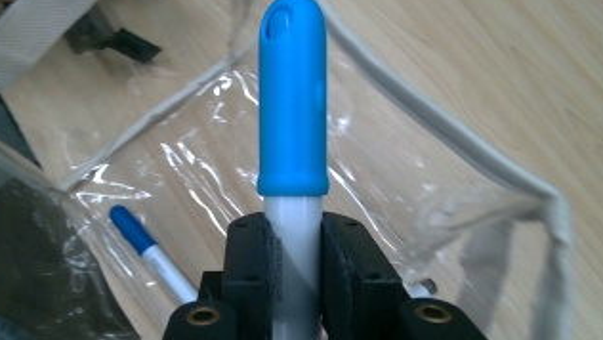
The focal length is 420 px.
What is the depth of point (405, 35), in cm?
38.2
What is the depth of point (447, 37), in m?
0.382
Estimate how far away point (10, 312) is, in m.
0.369
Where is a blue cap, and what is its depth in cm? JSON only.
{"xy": [292, 77], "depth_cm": 10.4}
